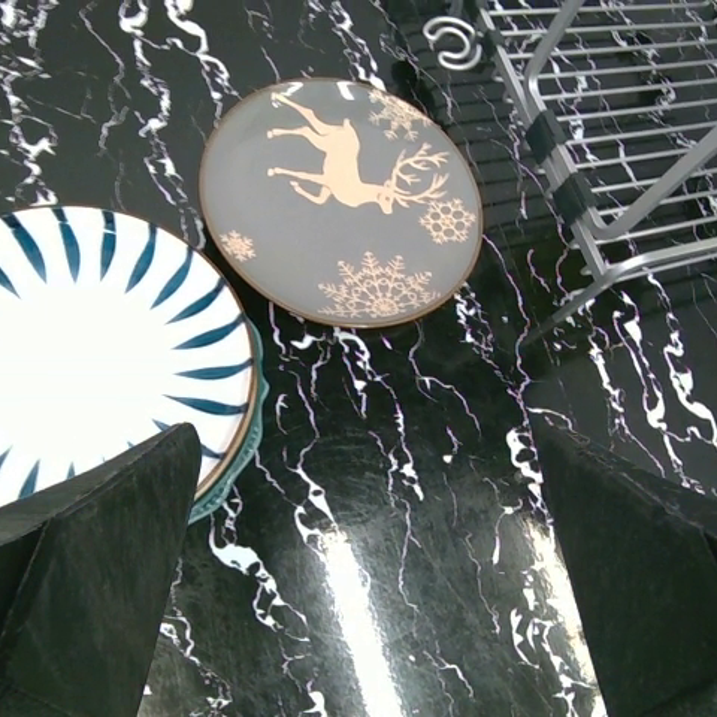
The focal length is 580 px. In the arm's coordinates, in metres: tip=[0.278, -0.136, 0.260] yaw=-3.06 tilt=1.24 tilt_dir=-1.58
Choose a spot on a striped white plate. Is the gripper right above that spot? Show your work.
Striped white plate: pixel (51, 359)
Going straight down, the gripper lands at: (279, 524)
Offset right in the image: about -0.141 m
Offset up in the image: about 0.084 m
Image right, in the arm's axes = (cos(yaw), sin(yaw)) = (cos(-3.06), sin(-3.06)) = (-0.997, -0.082)
Image up, in the arm's axes = (-sin(yaw), cos(yaw)) = (0.082, -0.997)
Move = offset right * image right + offset up * image up = -0.141 * (-0.997, -0.082) + 0.084 * (0.082, -0.997) = (0.147, -0.072) m
Goal = tip + move = (0.278, -0.136) + (0.147, -0.072) = (0.425, -0.208) m
Distance to move = sqrt(0.147^2 + (-0.072)^2) = 0.164 m
Lined up (within 0.02 m)? 0.164 >= 0.02, so no
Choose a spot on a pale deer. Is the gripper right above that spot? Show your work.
Pale deer: pixel (342, 168)
Going straight down, the gripper lands at: (279, 524)
Offset right in the image: about 0.028 m
Offset up in the image: about 0.269 m
Image right, in the arm's axes = (cos(yaw), sin(yaw)) = (cos(-3.06), sin(-3.06)) = (-0.997, -0.082)
Image up, in the arm's axes = (-sin(yaw), cos(yaw)) = (0.082, -0.997)
Move = offset right * image right + offset up * image up = 0.028 * (-0.997, -0.082) + 0.269 * (0.082, -0.997) = (-0.006, -0.270) m
Goal = tip + move = (0.278, -0.136) + (-0.006, -0.270) = (0.272, -0.406) m
Distance to move = sqrt((-0.006)^2 + (-0.270)^2) = 0.270 m
Lined up (within 0.02 m)? 0.270 >= 0.02, so no
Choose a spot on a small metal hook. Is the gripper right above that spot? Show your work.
Small metal hook: pixel (468, 39)
Going straight down, the gripper lands at: (279, 524)
Offset right in the image: about 0.116 m
Offset up in the image: about 0.371 m
Image right, in the arm's axes = (cos(yaw), sin(yaw)) = (cos(-3.06), sin(-3.06)) = (-0.997, -0.082)
Image up, in the arm's axes = (-sin(yaw), cos(yaw)) = (0.082, -0.997)
Move = offset right * image right + offset up * image up = 0.116 * (-0.997, -0.082) + 0.371 * (0.082, -0.997) = (-0.085, -0.379) m
Goal = tip + move = (0.278, -0.136) + (-0.085, -0.379) = (0.193, -0.515) m
Distance to move = sqrt((-0.085)^2 + (-0.379)^2) = 0.388 m
Lined up (within 0.02 m)? 0.388 >= 0.02, so no
